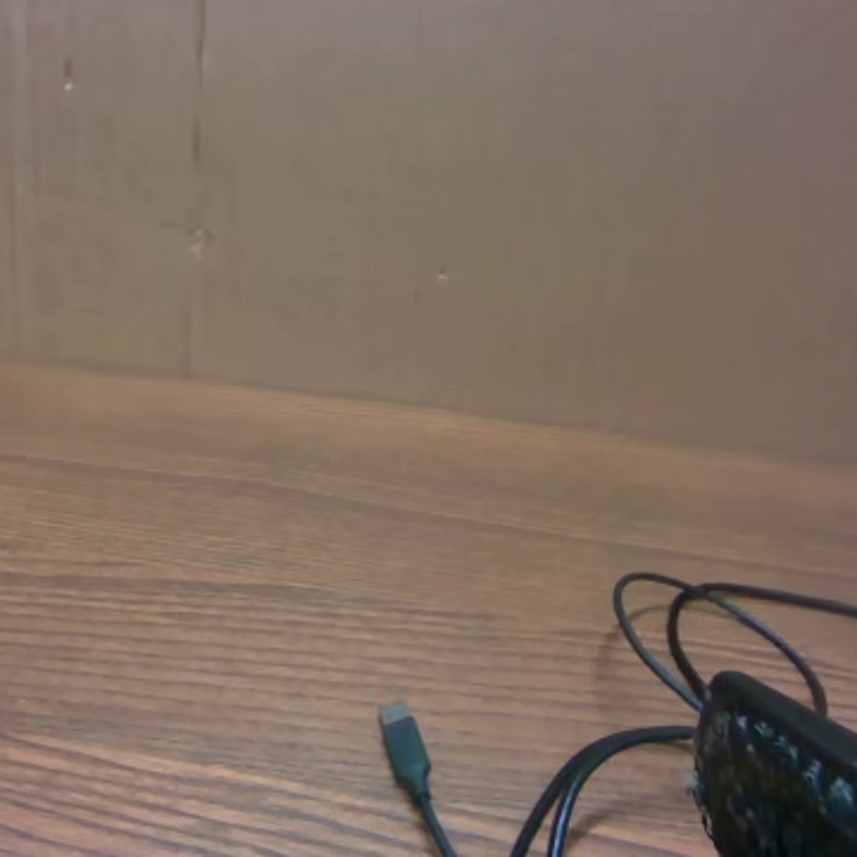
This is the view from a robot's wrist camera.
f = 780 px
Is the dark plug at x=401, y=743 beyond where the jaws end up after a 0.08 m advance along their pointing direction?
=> Yes
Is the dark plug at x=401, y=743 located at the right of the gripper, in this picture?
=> Yes
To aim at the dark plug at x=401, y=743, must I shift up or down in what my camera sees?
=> Down
